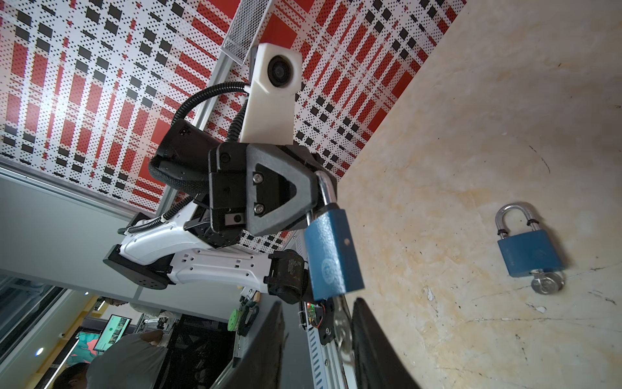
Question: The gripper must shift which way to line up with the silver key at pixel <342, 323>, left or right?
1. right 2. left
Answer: 1

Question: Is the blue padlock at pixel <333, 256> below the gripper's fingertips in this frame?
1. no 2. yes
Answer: 1

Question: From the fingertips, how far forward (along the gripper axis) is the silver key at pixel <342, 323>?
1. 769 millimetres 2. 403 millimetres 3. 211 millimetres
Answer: 3

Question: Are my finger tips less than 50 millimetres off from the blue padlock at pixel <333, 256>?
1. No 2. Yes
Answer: 2

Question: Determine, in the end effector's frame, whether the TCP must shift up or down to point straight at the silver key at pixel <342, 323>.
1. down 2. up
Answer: 1

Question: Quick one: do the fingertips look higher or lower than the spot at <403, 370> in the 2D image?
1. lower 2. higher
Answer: 2

